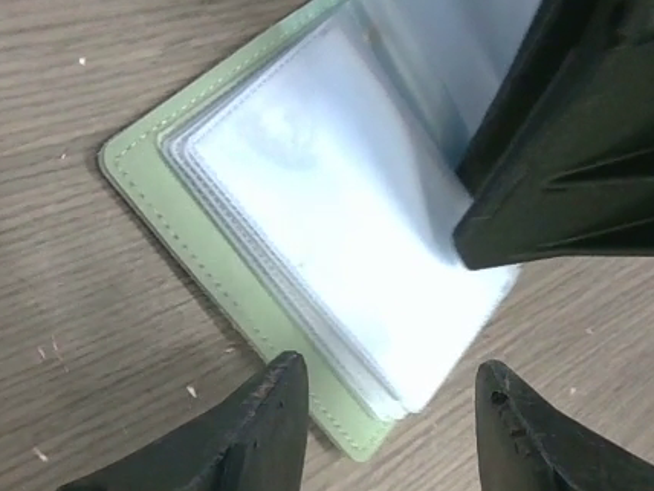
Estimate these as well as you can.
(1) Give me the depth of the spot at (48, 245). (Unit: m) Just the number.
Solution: 0.148
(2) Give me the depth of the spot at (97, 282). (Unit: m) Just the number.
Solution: 0.153
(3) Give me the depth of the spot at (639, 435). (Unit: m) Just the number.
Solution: 0.256
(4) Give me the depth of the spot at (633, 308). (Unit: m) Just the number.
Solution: 0.254
